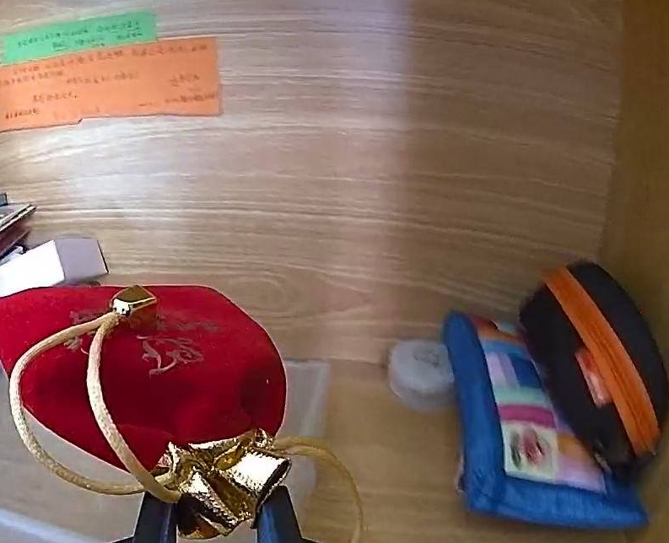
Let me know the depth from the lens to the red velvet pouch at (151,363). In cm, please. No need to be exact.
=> 12 cm.
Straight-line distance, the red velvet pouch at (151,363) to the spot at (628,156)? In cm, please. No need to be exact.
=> 38 cm.
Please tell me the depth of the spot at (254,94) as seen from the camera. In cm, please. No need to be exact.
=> 38 cm.
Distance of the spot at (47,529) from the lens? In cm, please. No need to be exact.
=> 17 cm.
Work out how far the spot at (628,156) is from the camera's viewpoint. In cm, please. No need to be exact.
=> 35 cm.
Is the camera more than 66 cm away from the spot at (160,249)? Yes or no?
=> No.
